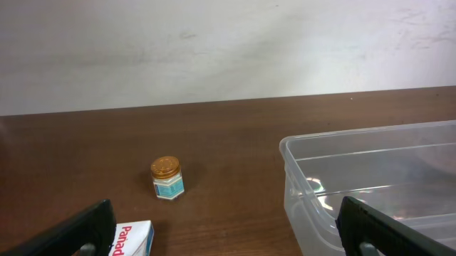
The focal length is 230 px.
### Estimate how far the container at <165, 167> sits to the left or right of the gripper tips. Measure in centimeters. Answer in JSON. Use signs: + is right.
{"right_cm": -8.4}

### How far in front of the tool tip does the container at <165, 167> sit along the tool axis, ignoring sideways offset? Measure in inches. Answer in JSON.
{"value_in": 7.2}

